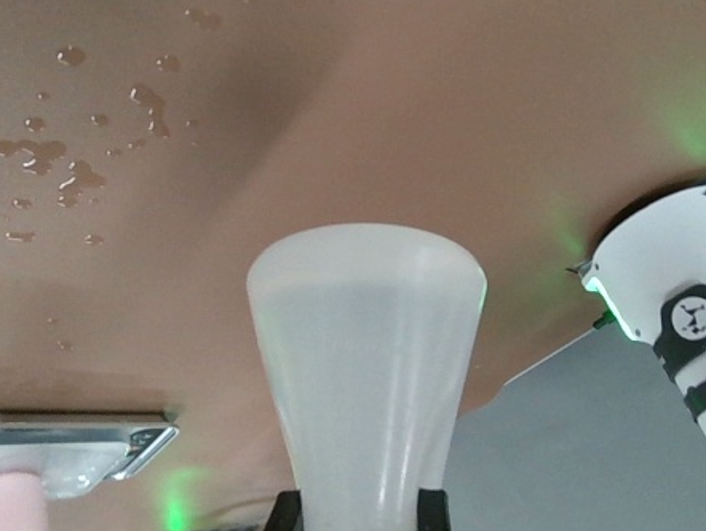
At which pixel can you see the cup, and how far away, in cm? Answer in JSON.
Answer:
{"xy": [5, 530], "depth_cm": 54.5}

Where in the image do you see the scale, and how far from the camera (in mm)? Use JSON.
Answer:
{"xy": [80, 445], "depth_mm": 586}

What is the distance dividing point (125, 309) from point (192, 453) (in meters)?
0.36

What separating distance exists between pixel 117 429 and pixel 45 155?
34.7cm

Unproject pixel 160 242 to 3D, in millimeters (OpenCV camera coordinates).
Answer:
(-131, -15, 436)

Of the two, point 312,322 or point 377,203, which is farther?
point 377,203

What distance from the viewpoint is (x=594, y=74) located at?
0.41m

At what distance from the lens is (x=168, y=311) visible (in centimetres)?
50.9

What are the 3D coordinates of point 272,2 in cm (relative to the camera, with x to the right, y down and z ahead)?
(-3.9, -12.7, 30.9)

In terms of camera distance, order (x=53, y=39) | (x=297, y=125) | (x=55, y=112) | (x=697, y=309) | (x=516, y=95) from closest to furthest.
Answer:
1. (x=53, y=39)
2. (x=55, y=112)
3. (x=297, y=125)
4. (x=516, y=95)
5. (x=697, y=309)

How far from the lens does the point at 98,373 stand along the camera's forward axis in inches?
22.08

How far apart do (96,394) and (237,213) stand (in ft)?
0.90

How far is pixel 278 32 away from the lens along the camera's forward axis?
32.4 centimetres

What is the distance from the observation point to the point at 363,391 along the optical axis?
0.503 ft

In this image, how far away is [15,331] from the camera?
1.565 ft

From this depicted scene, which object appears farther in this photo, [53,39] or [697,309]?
[697,309]

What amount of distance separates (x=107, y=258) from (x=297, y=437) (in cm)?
32.1

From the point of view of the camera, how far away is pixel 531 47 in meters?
0.37

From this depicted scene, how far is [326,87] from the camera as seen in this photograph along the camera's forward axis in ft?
1.18
